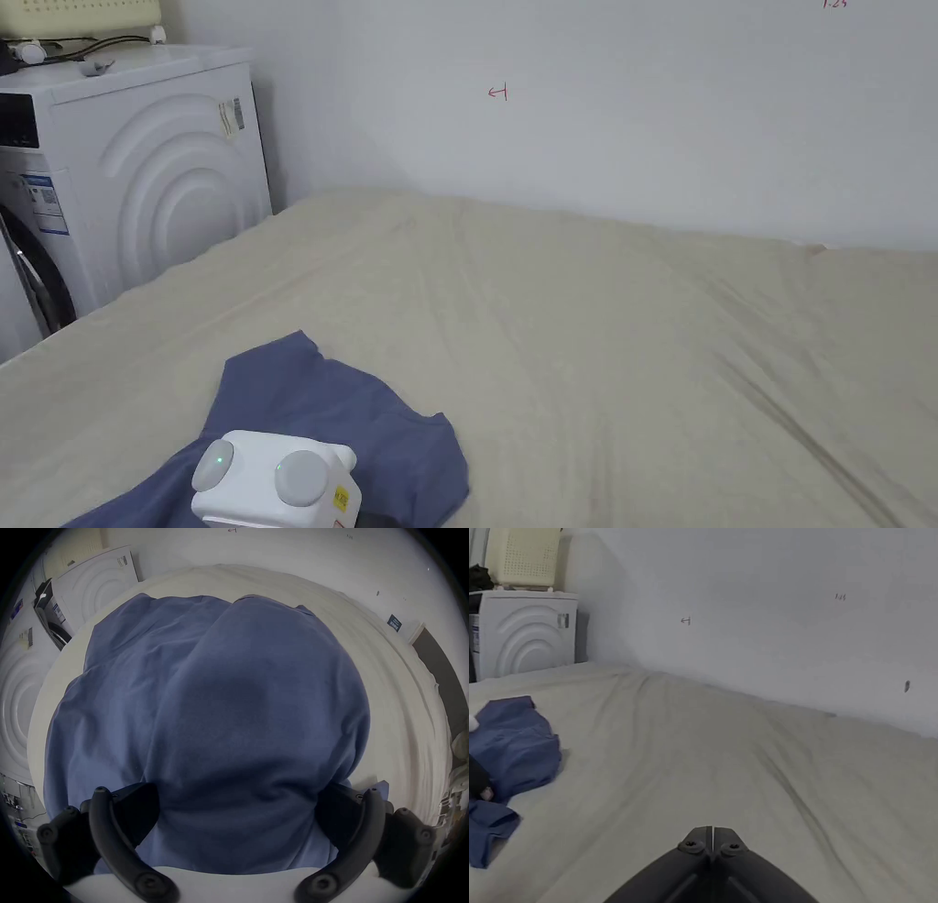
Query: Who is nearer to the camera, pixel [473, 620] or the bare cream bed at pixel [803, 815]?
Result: the bare cream bed at pixel [803, 815]
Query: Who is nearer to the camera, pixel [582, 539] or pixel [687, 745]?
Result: pixel [687, 745]
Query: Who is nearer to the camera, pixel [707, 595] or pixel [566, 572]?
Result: pixel [707, 595]
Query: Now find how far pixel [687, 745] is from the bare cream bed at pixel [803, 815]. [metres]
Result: 0.281 meters
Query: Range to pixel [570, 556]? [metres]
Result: 1.390 meters
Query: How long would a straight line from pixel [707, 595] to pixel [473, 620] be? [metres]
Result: 0.996 meters
